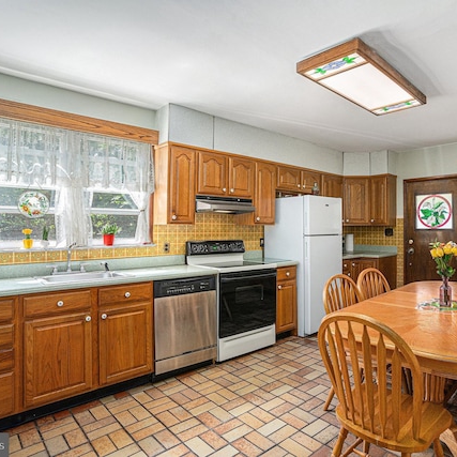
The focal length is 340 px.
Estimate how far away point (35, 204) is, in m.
2.881
